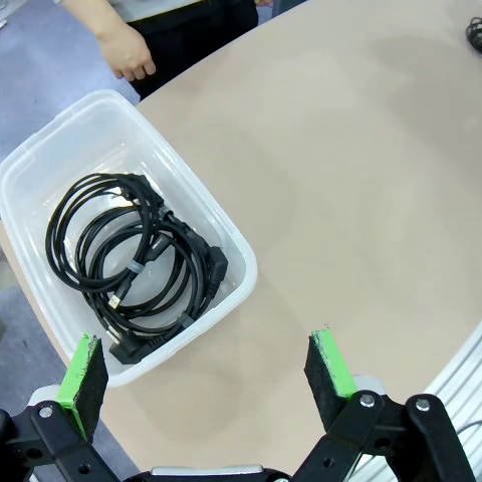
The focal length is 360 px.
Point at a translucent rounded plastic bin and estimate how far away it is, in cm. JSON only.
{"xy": [101, 135], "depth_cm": 49.0}
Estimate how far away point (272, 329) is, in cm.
42.6
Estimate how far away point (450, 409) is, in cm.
47.5
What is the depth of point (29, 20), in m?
2.18
